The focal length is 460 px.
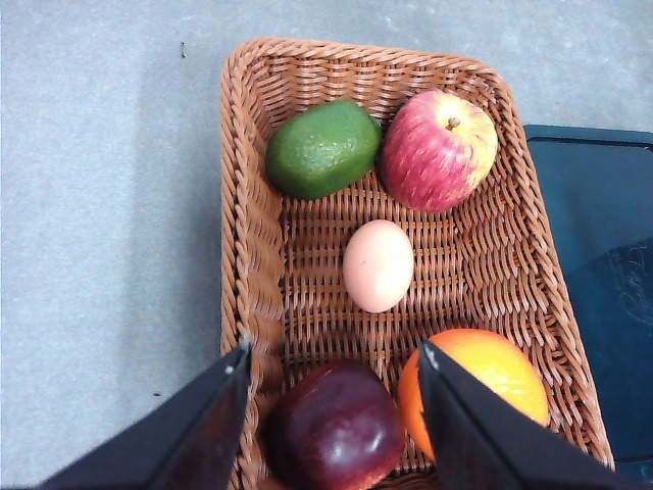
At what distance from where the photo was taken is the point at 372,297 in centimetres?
27.0

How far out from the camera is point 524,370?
0.244 metres

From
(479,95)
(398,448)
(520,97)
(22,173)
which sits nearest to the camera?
(398,448)

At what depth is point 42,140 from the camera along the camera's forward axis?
31.1cm

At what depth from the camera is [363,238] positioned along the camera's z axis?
0.933ft

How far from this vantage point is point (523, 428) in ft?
0.273

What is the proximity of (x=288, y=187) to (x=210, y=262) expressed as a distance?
72 mm

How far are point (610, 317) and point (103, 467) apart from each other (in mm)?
361

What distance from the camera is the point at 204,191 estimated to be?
0.321 m

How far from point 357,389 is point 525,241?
0.484ft

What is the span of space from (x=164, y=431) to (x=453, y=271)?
267 millimetres

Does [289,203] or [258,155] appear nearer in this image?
[258,155]

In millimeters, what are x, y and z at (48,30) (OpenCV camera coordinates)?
(-216, -159, 343)

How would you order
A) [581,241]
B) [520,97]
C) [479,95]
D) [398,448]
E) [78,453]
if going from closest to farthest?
[398,448] → [78,453] → [479,95] → [581,241] → [520,97]

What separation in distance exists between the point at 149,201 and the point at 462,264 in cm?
21.9

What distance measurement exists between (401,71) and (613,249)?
0.218m

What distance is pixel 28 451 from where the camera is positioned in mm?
245

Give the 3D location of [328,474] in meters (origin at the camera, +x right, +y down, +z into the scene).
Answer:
(-0.005, 0.105, 0.213)

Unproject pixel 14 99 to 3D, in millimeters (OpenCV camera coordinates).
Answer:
(-222, -99, 317)

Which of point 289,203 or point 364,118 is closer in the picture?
point 364,118

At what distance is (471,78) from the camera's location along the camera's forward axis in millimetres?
330

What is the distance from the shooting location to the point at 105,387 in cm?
26.5

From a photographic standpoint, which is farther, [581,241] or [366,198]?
[581,241]
